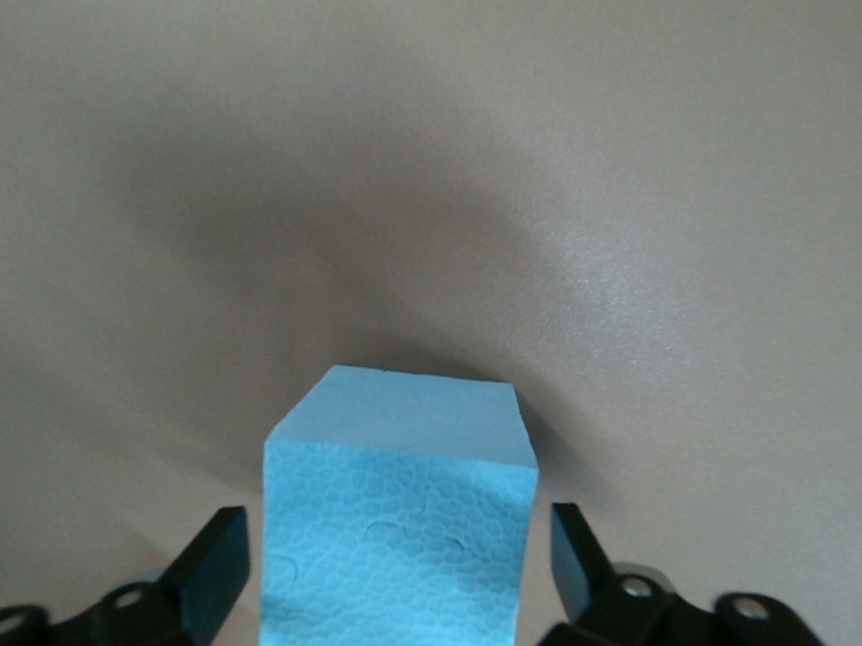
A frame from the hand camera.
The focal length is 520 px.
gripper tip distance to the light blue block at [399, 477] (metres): 0.063
